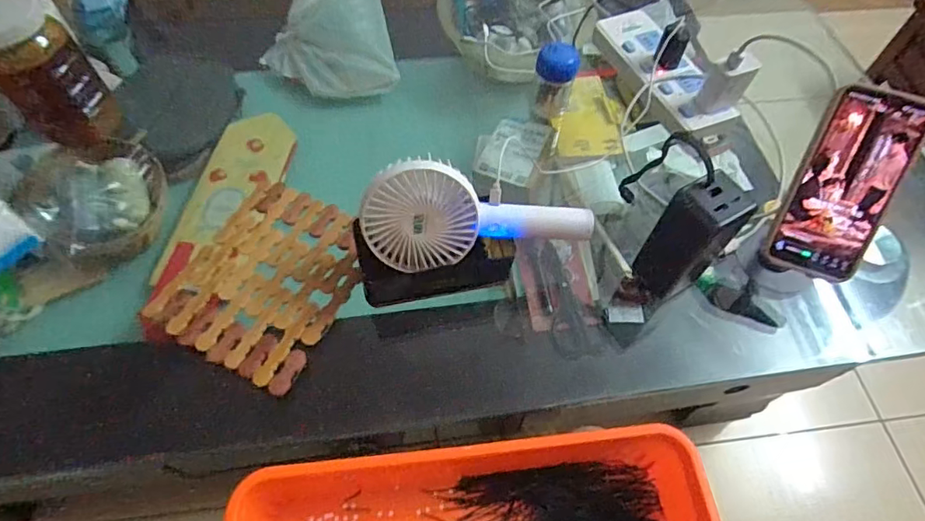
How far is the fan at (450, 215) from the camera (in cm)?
47.3
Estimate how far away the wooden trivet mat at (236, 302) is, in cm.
53.1
